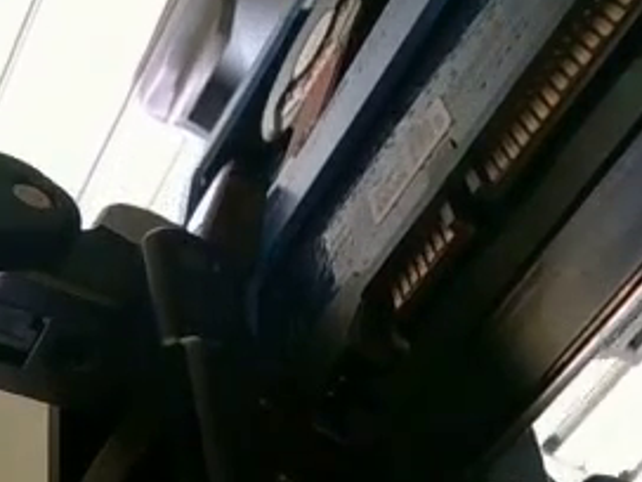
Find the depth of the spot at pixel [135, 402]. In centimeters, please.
10.4 cm
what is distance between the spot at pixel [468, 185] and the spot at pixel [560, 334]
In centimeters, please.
1.9 cm
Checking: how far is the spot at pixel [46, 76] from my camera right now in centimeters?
31.6 cm
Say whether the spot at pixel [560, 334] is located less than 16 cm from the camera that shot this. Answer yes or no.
yes
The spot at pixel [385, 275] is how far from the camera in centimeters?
10.8 cm
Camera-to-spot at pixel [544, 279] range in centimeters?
10.0 cm
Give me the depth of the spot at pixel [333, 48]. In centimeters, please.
15.8 cm
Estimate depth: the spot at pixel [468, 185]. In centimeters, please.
10.3 cm
